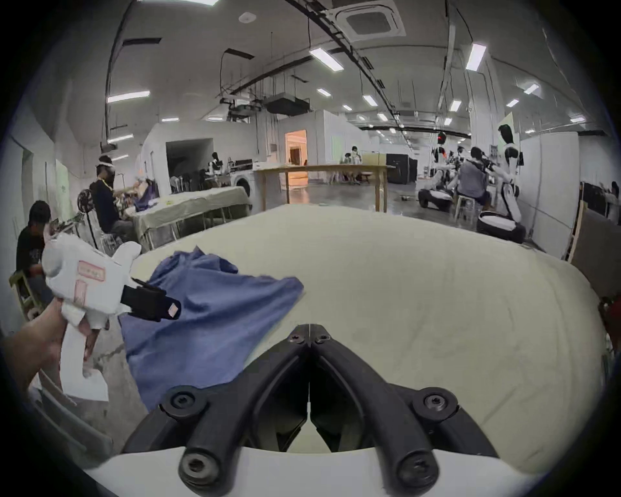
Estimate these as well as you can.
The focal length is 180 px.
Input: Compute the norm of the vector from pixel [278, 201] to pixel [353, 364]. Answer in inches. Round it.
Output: 117 inches
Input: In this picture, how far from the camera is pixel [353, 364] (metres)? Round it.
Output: 0.07 metres
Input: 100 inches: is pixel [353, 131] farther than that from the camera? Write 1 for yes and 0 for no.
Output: 1
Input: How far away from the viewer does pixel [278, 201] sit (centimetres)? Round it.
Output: 289 centimetres
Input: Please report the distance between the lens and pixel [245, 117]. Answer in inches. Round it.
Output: 236 inches
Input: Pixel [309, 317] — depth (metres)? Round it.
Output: 0.30 metres
